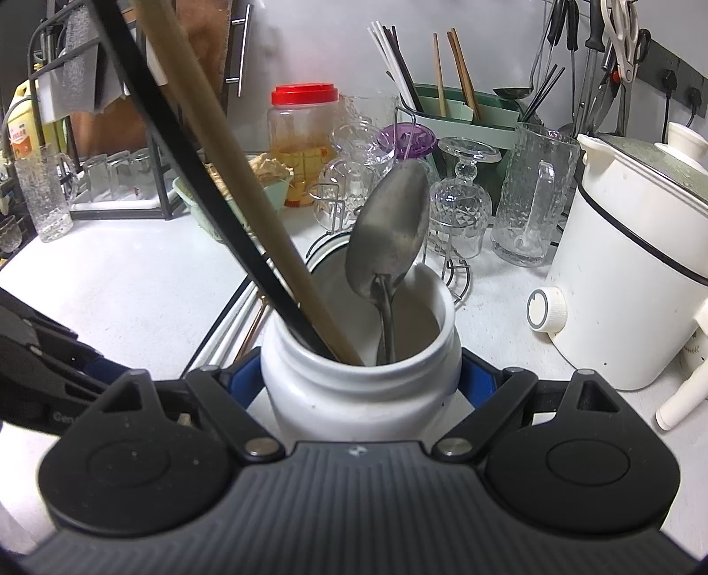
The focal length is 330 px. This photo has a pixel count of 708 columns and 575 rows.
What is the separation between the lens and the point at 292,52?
0.404 metres

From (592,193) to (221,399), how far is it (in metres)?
0.258

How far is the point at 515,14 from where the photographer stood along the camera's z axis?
32.0 cm

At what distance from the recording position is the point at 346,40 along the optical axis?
0.387 m

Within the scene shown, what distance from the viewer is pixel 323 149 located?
1.355 feet

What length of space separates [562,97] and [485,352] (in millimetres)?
401

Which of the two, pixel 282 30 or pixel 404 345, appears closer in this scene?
pixel 404 345

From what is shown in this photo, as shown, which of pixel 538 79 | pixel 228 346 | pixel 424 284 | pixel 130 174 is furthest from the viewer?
pixel 130 174

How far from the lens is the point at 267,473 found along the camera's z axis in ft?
0.155

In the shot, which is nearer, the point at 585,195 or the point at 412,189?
the point at 412,189

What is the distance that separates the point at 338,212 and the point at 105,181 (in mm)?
448

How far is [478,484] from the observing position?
4.4 cm

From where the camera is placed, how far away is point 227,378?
9.1 centimetres

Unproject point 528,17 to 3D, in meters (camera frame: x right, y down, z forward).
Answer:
(0.249, -0.373, 0.318)

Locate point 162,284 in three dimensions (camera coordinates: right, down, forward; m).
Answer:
(-0.206, 0.012, 0.301)

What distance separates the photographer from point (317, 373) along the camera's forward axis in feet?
0.284

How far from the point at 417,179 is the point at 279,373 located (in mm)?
73

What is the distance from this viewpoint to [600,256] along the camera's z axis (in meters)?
0.188

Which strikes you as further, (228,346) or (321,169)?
(321,169)

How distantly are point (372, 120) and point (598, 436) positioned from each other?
381mm

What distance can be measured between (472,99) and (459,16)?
0.154 meters

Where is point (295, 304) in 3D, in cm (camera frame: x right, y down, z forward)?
(-1.6, 0.8, 8.2)

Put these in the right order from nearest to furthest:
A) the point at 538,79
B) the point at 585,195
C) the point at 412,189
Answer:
the point at 412,189, the point at 585,195, the point at 538,79
